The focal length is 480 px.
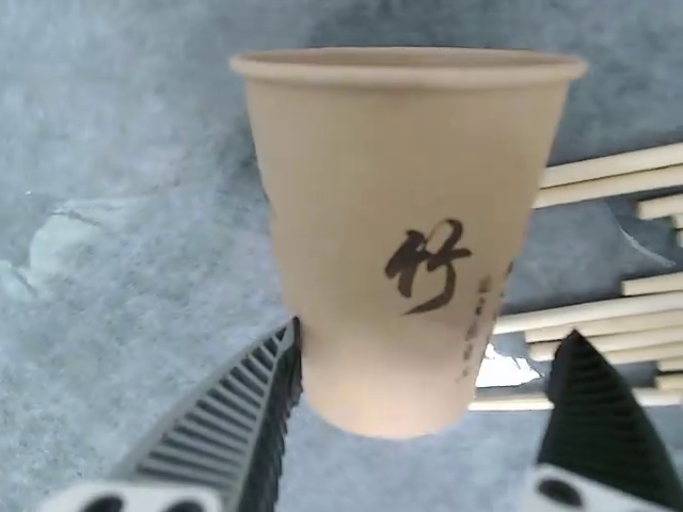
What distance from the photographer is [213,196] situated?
16.0 cm

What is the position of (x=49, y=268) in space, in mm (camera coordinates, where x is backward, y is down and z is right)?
(-176, 4, -106)

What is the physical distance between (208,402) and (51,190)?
114mm

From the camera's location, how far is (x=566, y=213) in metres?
0.149

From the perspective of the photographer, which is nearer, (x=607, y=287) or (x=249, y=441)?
(x=249, y=441)

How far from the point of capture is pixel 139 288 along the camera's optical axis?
174mm

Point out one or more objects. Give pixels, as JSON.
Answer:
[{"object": "cup", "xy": [395, 213]}]

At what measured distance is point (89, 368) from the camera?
0.620 feet

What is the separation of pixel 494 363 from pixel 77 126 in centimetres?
16.1

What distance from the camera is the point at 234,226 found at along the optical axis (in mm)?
163

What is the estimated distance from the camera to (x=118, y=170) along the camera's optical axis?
0.161m

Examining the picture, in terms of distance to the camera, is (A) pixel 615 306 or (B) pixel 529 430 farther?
(B) pixel 529 430

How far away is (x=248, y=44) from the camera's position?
0.471 feet

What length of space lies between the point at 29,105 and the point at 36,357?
97mm

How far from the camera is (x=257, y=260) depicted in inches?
6.52

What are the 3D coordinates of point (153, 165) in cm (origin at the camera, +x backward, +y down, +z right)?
(-15.9, -3.0, -6.1)

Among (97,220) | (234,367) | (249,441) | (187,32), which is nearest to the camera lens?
(249,441)

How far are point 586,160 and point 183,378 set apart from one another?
0.157 m
